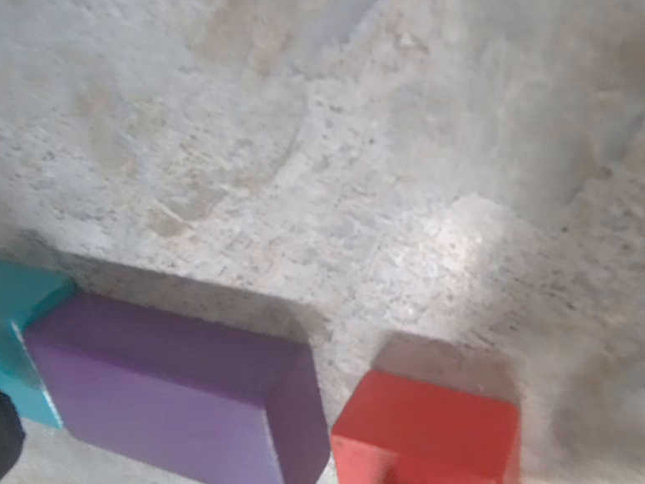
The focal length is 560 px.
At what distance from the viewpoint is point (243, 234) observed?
109 mm

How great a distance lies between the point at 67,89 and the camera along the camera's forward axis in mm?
113

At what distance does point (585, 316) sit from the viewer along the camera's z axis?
0.081 metres

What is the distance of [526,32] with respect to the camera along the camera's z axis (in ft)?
0.213

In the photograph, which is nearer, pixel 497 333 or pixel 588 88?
pixel 588 88

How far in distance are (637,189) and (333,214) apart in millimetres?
49

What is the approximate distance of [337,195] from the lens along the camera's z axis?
9.3cm

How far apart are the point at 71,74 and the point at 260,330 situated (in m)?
0.055

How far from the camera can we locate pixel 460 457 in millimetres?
88

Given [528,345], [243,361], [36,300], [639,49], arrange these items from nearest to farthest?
[639,49], [528,345], [243,361], [36,300]

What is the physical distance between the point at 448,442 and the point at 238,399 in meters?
0.038

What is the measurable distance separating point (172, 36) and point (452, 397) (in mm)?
72

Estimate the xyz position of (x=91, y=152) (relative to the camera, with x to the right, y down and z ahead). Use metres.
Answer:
(-0.042, -0.016, 0.119)

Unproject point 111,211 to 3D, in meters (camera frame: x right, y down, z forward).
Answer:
(-0.040, -0.006, 0.125)

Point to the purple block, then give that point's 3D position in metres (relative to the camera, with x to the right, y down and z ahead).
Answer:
(174,397), at (-0.025, 0.026, 0.116)

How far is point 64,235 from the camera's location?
138 mm

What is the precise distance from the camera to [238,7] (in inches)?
3.37
